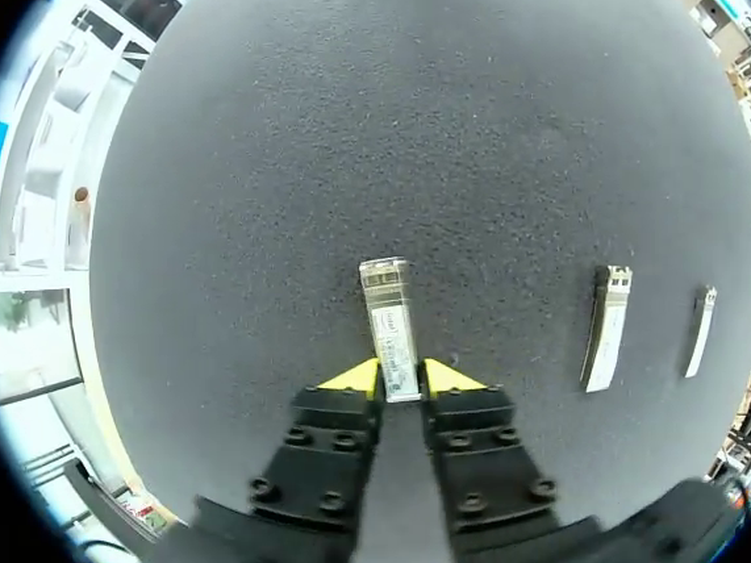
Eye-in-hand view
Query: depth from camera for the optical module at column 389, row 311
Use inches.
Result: 3.9 inches.
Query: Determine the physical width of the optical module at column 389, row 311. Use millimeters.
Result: 15 millimeters.
